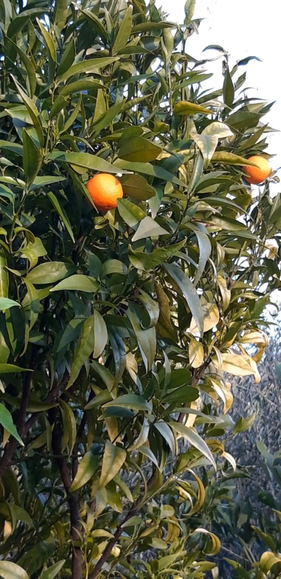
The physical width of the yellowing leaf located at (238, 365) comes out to 4.4 centimetres.
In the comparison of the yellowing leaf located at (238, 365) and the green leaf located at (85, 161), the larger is the green leaf.
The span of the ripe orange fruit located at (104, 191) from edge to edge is 6.0 centimetres.
